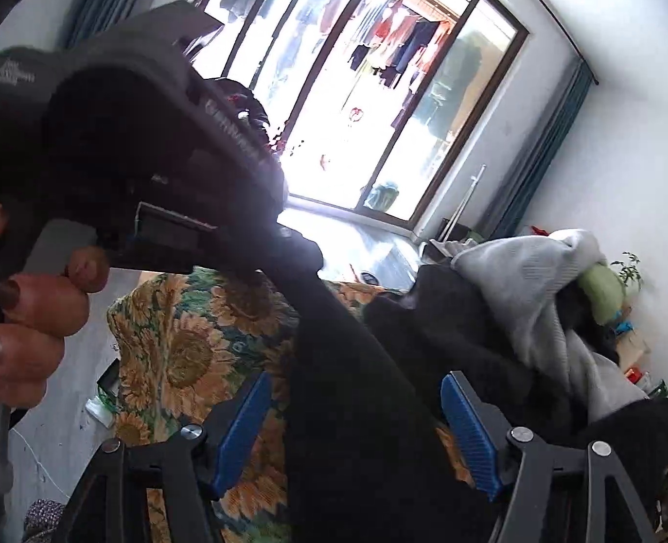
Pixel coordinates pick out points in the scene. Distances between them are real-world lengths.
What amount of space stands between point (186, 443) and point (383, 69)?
2.562 meters

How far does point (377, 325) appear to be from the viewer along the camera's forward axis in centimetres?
28.8

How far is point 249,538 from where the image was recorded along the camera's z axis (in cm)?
11.1

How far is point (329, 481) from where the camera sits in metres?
0.143

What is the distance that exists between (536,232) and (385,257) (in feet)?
4.894

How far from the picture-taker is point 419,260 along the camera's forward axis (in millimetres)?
2444

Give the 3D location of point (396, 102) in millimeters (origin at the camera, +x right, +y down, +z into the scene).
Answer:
(477, -1373, 2115)

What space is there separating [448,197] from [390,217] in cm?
54.7

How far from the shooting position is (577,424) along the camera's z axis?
19.4cm

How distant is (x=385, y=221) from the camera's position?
2.626 metres

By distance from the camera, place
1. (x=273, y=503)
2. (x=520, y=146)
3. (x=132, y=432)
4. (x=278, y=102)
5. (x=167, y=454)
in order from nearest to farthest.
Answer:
(x=167, y=454), (x=273, y=503), (x=132, y=432), (x=278, y=102), (x=520, y=146)

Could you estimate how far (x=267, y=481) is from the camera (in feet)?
0.474

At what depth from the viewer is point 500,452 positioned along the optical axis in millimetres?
60

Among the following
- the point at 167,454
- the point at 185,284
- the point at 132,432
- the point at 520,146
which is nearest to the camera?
the point at 167,454

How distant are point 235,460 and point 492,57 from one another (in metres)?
2.876

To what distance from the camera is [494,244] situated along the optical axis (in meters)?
0.349

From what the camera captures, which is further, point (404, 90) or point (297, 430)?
point (404, 90)

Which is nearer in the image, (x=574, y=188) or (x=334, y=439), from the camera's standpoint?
(x=334, y=439)

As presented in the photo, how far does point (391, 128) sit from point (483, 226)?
4.317ft

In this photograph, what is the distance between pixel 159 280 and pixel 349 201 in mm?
2344

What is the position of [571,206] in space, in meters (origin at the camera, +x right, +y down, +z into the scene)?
(2.116, -0.636, 2.043)

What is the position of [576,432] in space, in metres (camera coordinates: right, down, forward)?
(0.226, 0.148, 0.181)

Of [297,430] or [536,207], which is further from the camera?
[536,207]
